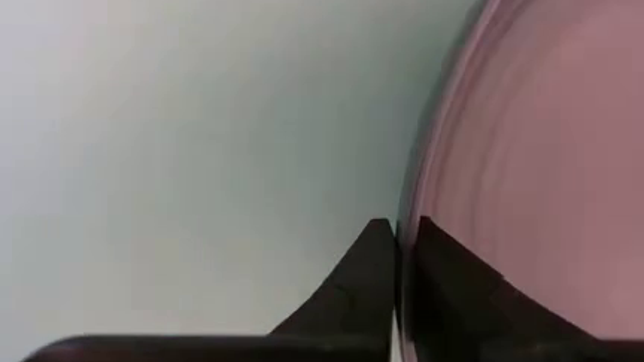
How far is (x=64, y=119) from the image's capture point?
13.6 centimetres

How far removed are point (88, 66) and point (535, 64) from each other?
0.388 feet

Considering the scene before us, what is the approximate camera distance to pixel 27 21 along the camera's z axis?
0.420ft

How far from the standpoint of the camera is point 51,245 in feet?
0.469

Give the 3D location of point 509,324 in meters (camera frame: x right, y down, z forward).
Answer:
(0.024, 0.018, 0.061)

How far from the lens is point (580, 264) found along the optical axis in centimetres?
13.2

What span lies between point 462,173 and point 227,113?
74 mm

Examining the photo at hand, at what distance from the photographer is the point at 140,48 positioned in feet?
0.450

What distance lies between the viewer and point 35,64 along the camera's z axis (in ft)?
0.429

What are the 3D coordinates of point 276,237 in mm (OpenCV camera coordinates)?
(-15, 19, 162)

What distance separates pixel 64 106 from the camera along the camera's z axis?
135 millimetres

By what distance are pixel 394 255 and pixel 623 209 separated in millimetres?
87

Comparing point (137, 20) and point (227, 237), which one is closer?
point (137, 20)

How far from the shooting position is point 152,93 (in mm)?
141

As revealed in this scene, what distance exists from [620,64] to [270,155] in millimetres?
103

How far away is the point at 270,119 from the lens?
0.501 feet

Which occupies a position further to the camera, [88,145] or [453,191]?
[88,145]

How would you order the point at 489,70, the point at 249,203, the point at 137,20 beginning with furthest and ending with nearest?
the point at 249,203 → the point at 137,20 → the point at 489,70

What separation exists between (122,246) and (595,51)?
5.62 inches

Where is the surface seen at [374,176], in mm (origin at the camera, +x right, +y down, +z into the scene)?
(19, -2, 168)

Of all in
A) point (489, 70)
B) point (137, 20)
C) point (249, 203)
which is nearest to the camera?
point (489, 70)

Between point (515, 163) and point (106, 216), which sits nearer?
point (515, 163)

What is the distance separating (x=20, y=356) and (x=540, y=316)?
14.8 cm
